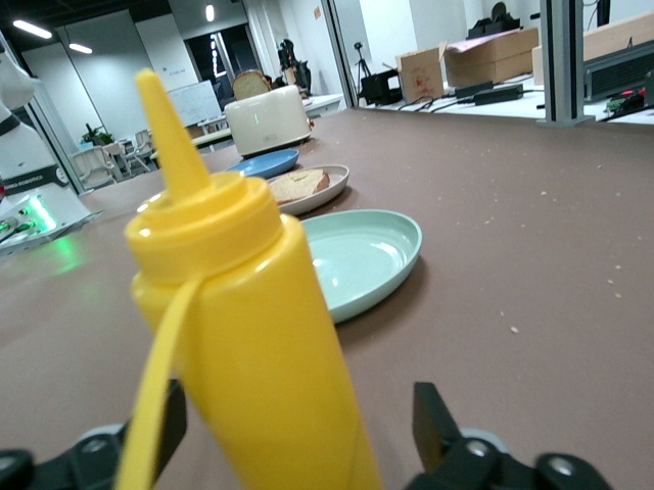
Q1. Guess how far the yellow squeeze bottle at (245,337) is from the lens. (Unit: millimeters)
A1. 85

Q2. What's the length of the vector from the yellow squeeze bottle at (245,337) to pixel (19,304)? (Unit: millimeters)
A2. 612

Q3. How much distance separates the camera from pixel (84,328)? (Unit: millimeters)
A3. 414

Q4. Quick one: depth of pixel (280,115)? (Unit: millimeters)
A4. 1139

Q5. Which one is more in the foreground, pixel (85,238) or pixel (207,442)?
A5. pixel (207,442)

Q6. How far into the scene is pixel (367,414), counting from the camera? (Unit: millimeters)
A6. 214

